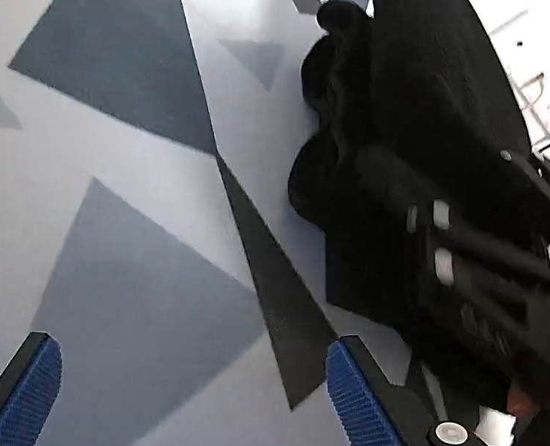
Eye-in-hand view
the point at column 197, row 219 camera range: 22.0 cm
the point at column 518, row 20 camera range: 56.3 cm
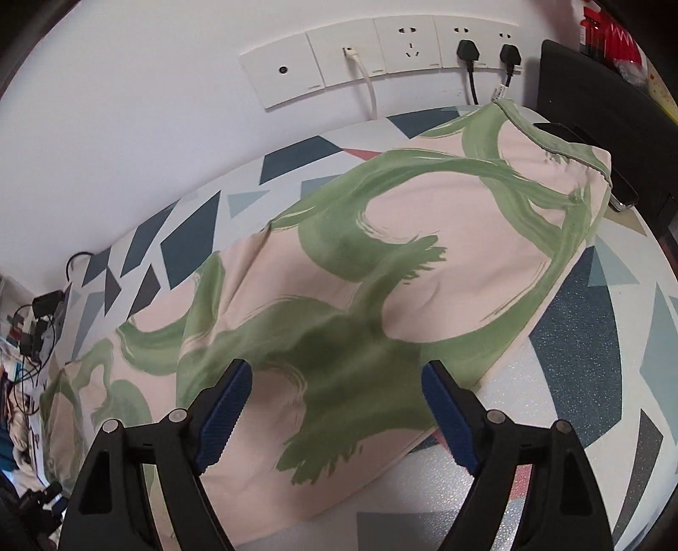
the point at column 126, row 301 camera range: 24.8 cm
the point at column 362, row 168 camera range: 22.5 cm
